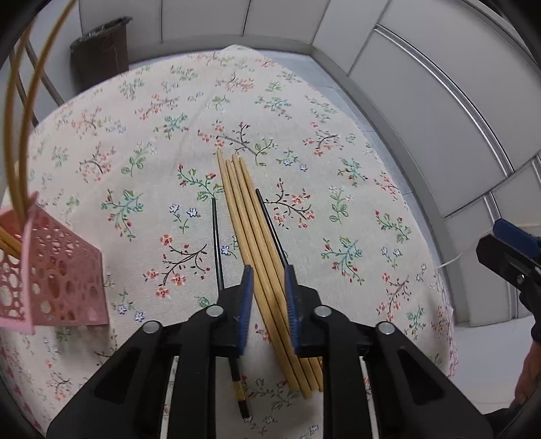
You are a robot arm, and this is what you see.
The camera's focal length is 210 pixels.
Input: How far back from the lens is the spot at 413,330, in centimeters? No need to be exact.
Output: That's 18 centimeters.
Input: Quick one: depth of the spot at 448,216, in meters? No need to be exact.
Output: I'd estimate 0.51 meters.
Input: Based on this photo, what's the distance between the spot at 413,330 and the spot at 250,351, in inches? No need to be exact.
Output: Roughly 7 inches in a straight line.
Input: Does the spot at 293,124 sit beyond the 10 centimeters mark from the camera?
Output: Yes
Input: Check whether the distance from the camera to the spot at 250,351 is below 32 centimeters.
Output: Yes
